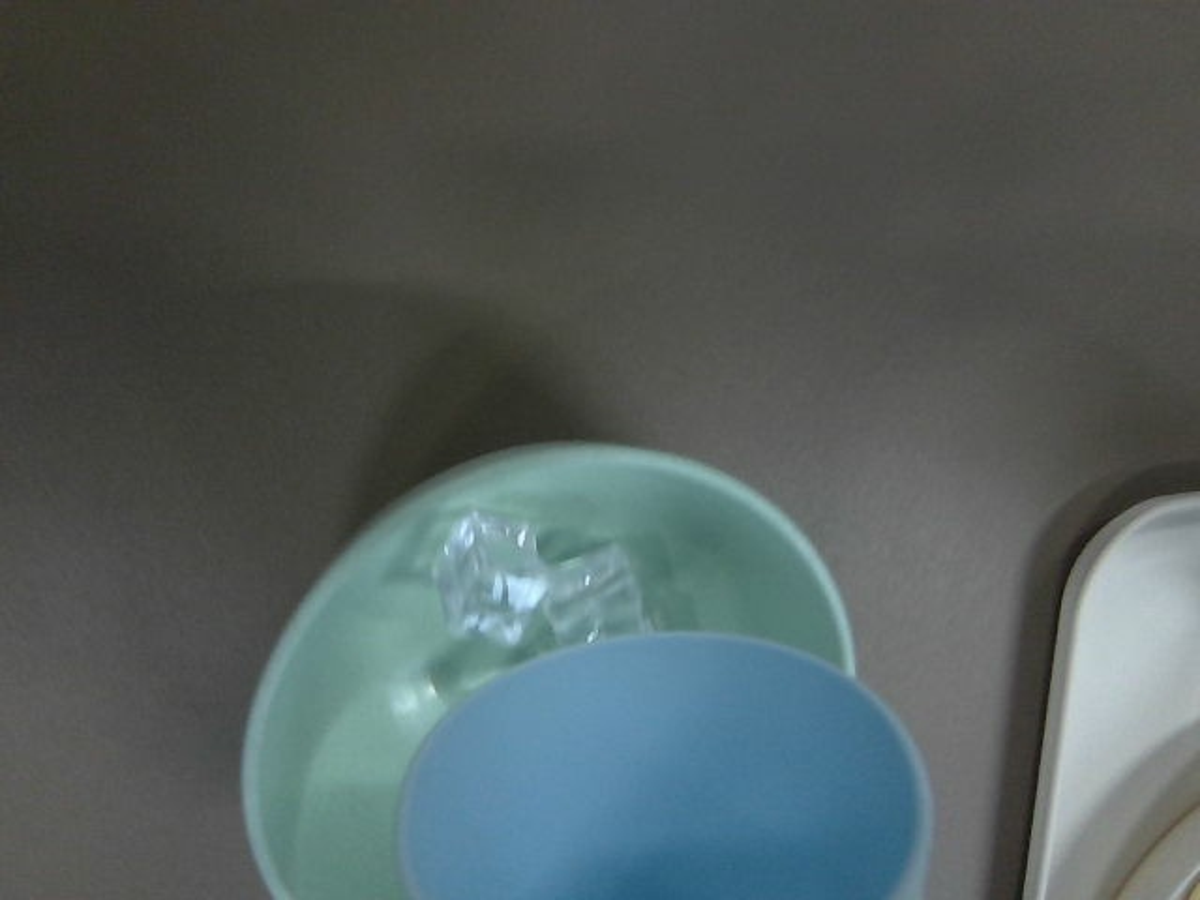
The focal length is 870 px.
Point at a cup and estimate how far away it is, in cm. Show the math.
Position in the image: (769, 782)
Edge pixels: (411, 766), (921, 766)
Apparent span = 921 - 411 = 510 px
Real span: about 9.3 cm
Depth = focal length * real span / apparent span = 870 * 9.3 / 510 = 15.9 cm
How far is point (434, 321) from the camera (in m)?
0.193
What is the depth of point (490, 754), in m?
0.158
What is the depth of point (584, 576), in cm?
21.9
